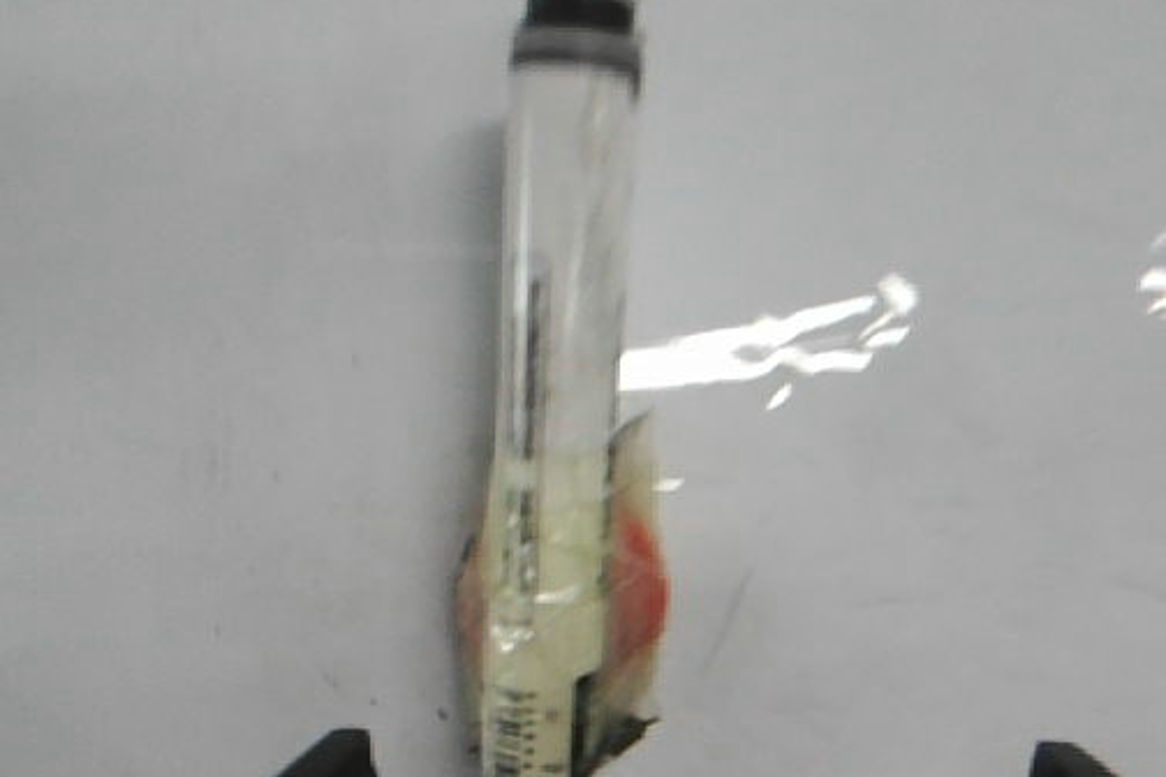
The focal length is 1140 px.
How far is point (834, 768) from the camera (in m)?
0.191
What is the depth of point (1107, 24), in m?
0.174
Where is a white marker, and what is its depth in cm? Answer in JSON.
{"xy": [577, 58], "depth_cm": 14.0}
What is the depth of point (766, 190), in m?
0.169
